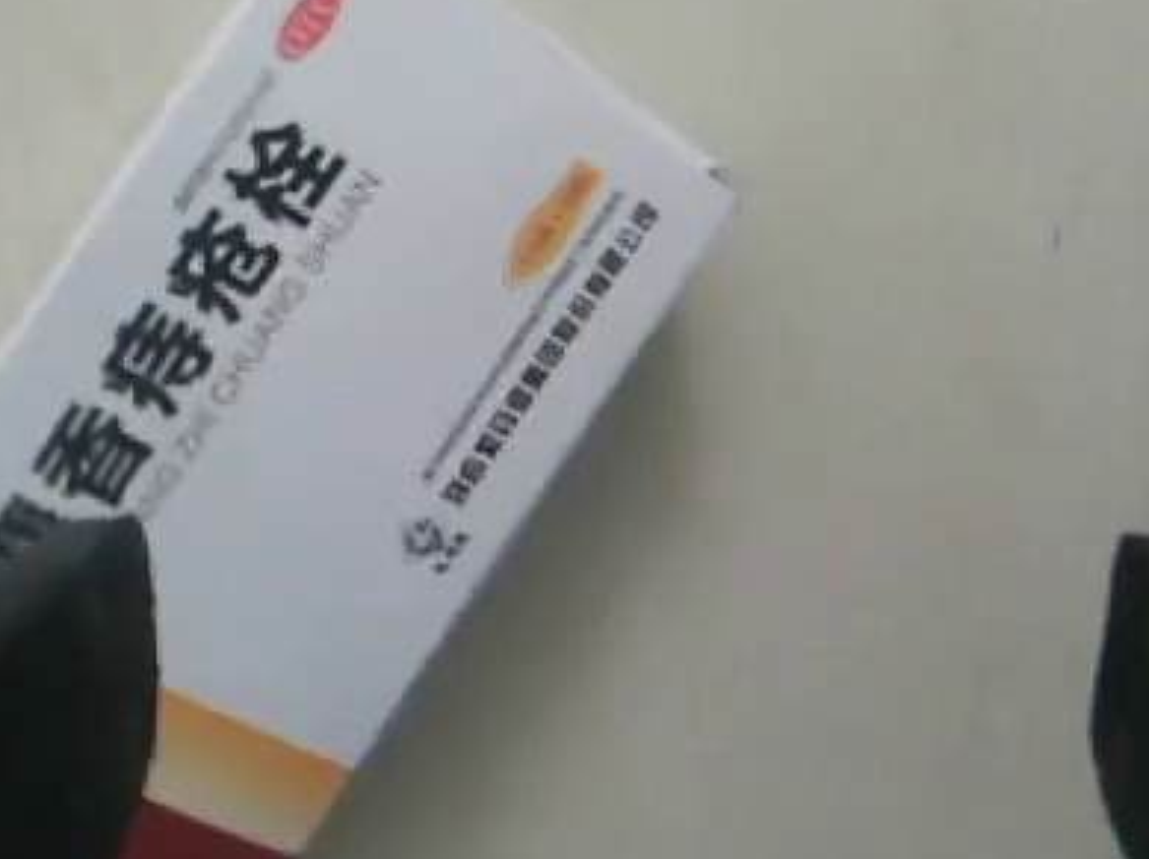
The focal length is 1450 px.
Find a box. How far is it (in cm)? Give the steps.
Pixel: (385, 252)
Edges: (17, 331), (452, 620)
Size in the image = √((452 − 17)² + (620 − 331)²) = 522 px
Real size ≈ 5.7 cm
Distance from the camera = focal length × real size / size in the image = 1450 × 5.7 / 522 = 15.8 cm
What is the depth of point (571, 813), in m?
0.21
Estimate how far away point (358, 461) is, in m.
0.16
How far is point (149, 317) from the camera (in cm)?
14.9
